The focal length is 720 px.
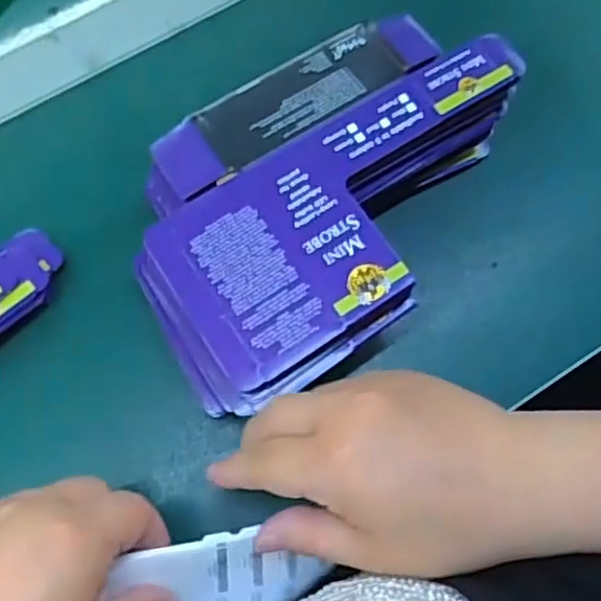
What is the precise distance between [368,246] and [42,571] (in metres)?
0.19

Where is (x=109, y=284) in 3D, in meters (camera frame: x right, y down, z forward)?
(-0.107, -0.009, 0.400)

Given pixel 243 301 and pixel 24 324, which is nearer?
pixel 243 301

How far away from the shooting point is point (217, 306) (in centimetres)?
33.2

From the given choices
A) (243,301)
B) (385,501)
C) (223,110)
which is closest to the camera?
(385,501)

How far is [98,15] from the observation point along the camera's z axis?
44.7cm

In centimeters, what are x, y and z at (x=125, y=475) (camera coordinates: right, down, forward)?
(-9.5, 9.5, 38.9)

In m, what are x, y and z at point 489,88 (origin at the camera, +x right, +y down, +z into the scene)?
(0.096, -0.108, 0.365)

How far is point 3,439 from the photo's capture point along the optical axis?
1.249 feet

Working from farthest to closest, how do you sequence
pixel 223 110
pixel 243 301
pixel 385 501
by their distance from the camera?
pixel 223 110 → pixel 243 301 → pixel 385 501

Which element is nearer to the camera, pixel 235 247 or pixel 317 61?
pixel 235 247

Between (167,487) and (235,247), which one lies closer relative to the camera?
(235,247)

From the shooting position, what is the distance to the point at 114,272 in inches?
15.77

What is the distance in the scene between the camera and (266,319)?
328 mm

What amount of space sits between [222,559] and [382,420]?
10.2 centimetres

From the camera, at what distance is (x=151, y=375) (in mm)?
398

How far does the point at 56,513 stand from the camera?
10.25 inches

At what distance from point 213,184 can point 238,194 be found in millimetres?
15

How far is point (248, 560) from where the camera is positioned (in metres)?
0.31

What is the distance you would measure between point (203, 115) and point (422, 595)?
0.25 metres

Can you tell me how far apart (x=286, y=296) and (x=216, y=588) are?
13.3 centimetres

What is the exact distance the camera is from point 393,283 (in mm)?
329

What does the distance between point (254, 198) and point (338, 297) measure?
0.07 meters
